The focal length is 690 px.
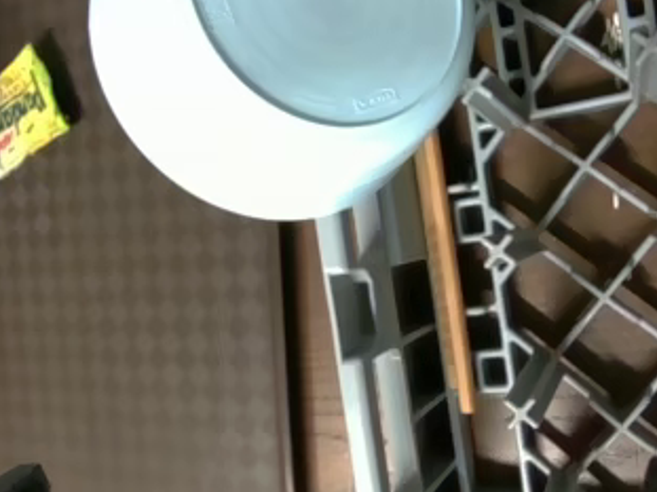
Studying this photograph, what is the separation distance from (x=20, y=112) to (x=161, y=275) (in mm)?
135

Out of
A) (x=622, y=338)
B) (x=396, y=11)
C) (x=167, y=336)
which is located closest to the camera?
(x=396, y=11)

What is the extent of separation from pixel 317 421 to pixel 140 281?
0.13 metres

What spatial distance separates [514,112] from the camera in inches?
10.39

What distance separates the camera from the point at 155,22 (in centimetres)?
18.1

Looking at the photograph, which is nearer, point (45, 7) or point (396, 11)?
point (396, 11)

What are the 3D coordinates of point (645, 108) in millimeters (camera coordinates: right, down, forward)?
(131, -57, 281)

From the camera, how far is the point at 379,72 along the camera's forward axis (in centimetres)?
19.1

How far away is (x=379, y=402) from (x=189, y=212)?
0.18m

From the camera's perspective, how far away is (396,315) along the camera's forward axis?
267mm

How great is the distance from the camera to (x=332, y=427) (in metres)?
0.35

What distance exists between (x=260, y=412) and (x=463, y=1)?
23.9 cm

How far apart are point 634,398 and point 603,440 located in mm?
27

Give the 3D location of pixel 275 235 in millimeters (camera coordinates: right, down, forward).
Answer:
(-27, -5, 354)

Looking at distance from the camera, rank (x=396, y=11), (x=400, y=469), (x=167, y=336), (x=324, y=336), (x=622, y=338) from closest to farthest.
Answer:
(x=396, y=11) → (x=400, y=469) → (x=622, y=338) → (x=324, y=336) → (x=167, y=336)

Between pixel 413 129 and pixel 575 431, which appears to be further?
pixel 575 431

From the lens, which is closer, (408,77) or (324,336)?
(408,77)

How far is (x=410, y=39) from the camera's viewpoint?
19.5 cm

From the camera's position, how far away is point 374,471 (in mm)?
233

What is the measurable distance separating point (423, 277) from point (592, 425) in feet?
0.33

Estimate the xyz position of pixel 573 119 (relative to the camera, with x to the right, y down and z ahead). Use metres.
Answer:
(0.104, -0.054, 0.289)

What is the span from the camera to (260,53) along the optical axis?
0.18 metres

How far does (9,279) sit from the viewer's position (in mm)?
434
